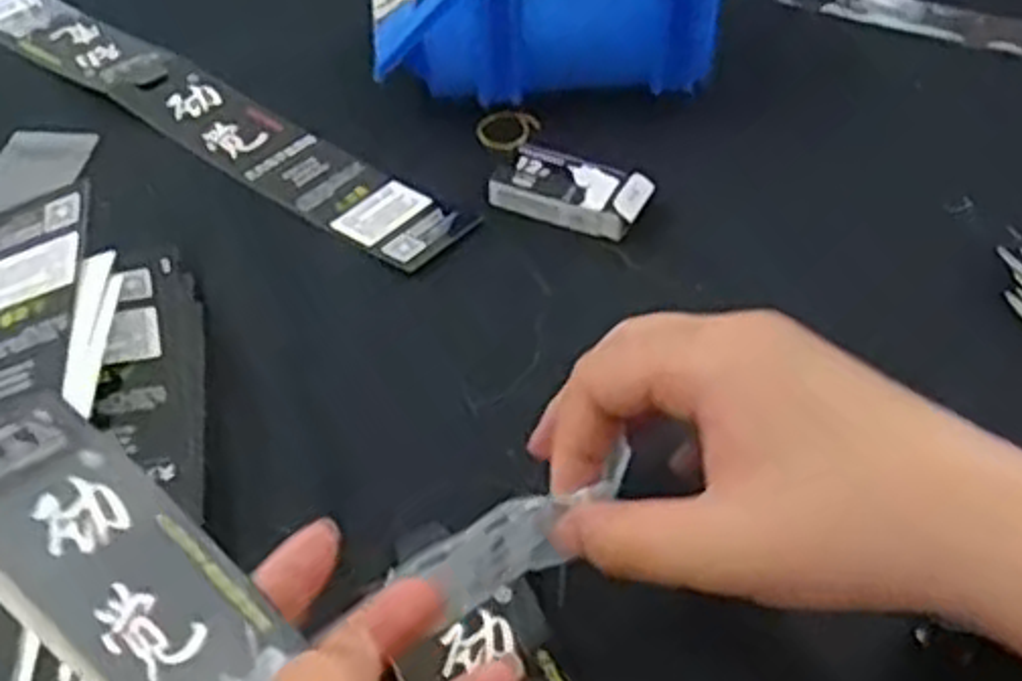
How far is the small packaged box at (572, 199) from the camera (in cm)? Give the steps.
Edge pixels: (492, 172), (644, 211)
True size ≈ 7.1 cm
Size in the image = √((644 − 492)² + (211 − 172)²) = 157 px
Focal length ≈ 1130 px
Distance = focal length × true size / size in the image = 1130 × 7.1 / 157 = 51.1 cm
